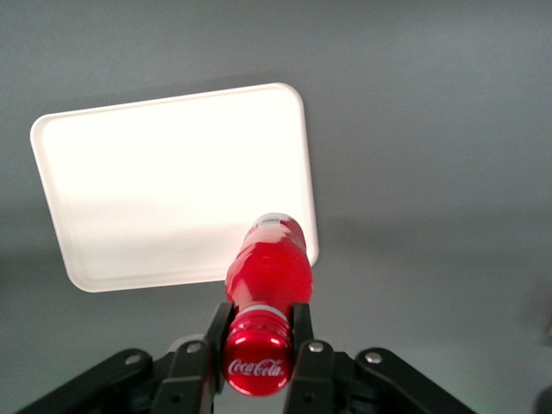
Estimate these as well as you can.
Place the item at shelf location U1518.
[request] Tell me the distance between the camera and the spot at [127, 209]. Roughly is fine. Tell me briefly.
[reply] Depth: 19 inches.
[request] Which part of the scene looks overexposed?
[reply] The surface of the tray
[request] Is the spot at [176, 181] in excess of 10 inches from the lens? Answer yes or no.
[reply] Yes
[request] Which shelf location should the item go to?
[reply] U1518
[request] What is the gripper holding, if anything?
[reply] It is holding a red Coca-Cola bottle.
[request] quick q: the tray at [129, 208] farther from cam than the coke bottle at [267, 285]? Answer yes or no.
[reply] Yes
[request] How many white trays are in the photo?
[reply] There is one white tray.
